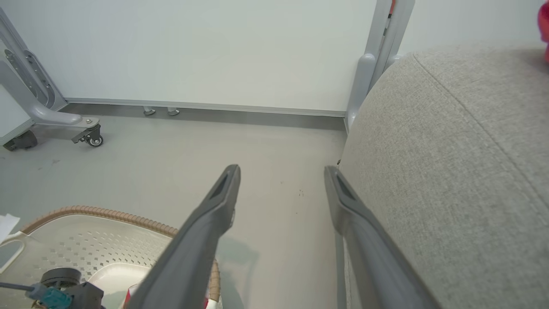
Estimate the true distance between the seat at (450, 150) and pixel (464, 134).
Estimated: 1.3 cm.
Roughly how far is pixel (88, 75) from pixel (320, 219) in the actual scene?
I'd say 77.9 cm.
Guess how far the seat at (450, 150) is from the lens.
Around 13.6 cm.
